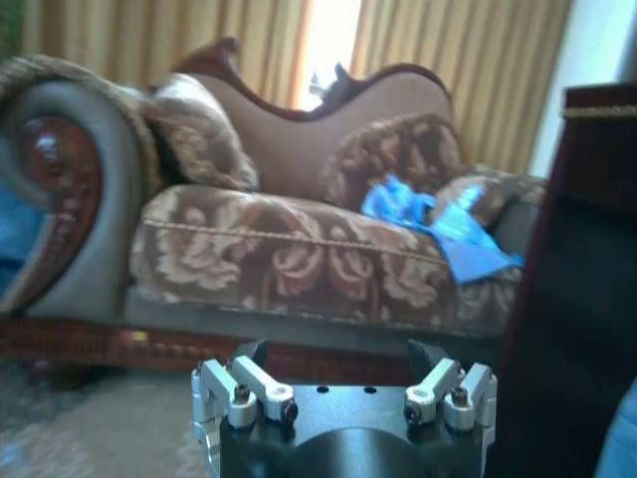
pixel [405, 370] range from camera:
1.10 m
pixel [172, 63] camera range:
2.09 m
depth at pixel [548, 113]:
2.82 m
Euclidean distance pixel [274, 289] to pixel [405, 370]:
0.53 m
